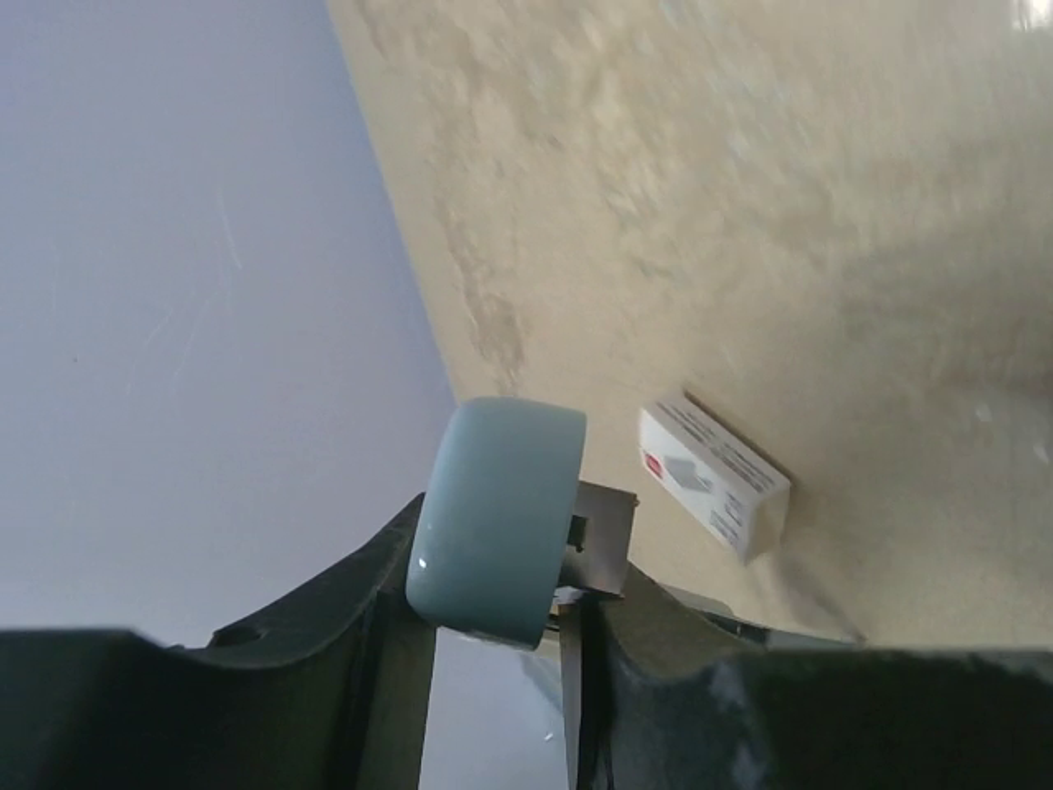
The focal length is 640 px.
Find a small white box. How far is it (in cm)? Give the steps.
Pixel: (711, 473)
Edge pixels: (644, 408), (781, 534)
Apparent size = sqrt((781 - 644)^2 + (534 - 408)^2) = 186 px
Physical size: about 5.9 cm
Distance from the camera = focal length * physical size / apparent size = 640 * 5.9 / 186 = 20.3 cm
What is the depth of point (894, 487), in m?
0.16
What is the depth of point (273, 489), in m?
0.52
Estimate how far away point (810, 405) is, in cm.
17.2
